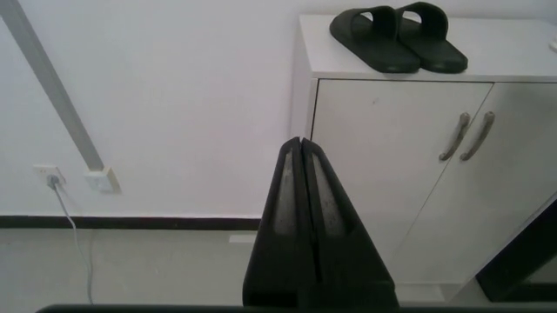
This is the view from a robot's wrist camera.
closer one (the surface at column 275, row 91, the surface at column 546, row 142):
the surface at column 546, row 142
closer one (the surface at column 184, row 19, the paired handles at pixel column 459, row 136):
the paired handles at pixel column 459, row 136
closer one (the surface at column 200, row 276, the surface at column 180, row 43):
the surface at column 180, row 43
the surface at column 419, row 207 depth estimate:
534 millimeters
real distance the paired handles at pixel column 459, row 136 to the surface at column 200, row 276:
792 millimeters
